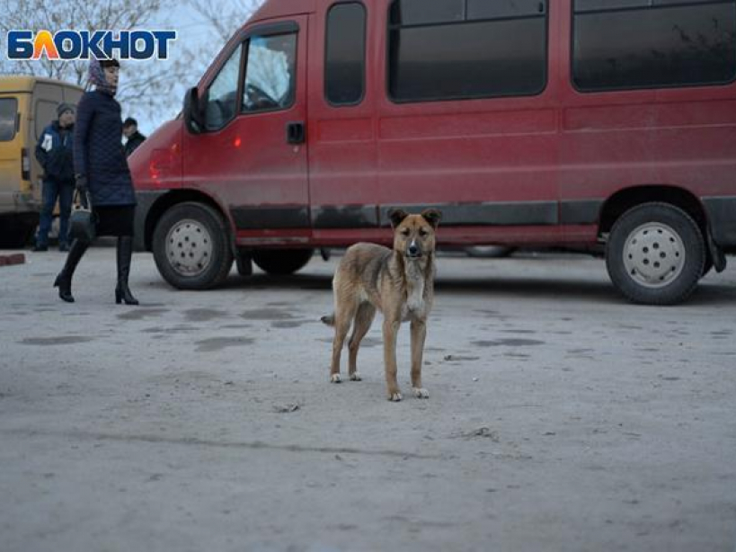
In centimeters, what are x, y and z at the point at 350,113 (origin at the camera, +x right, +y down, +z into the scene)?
(-16, -146, 1150)

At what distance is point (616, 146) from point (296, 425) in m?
5.95

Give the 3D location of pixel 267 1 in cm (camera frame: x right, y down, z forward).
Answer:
(-95, -260, 1206)

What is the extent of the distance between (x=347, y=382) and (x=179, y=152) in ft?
19.6

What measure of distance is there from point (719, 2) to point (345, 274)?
5.18 meters

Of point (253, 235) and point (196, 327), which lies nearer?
point (196, 327)

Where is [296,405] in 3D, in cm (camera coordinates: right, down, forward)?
(-33, 60, 587)

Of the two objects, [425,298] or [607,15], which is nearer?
[425,298]

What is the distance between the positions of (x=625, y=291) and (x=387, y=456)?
630 centimetres

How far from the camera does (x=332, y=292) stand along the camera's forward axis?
39.5ft

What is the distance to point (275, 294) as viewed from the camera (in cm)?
1188

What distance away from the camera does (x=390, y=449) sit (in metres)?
4.98

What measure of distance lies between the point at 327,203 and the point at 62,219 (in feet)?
26.2

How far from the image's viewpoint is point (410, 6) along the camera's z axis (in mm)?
11361

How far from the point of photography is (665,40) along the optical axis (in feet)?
34.3

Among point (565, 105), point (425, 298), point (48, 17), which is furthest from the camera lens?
point (48, 17)

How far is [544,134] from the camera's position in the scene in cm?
1083

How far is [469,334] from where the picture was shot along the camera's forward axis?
868 cm

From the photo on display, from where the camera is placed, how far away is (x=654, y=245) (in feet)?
34.9

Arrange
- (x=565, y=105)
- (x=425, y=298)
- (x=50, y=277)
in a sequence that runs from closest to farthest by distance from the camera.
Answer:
(x=425, y=298) < (x=565, y=105) < (x=50, y=277)

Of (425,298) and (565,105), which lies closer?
(425,298)

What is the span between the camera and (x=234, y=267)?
15.3m

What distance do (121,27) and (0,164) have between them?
31.3ft
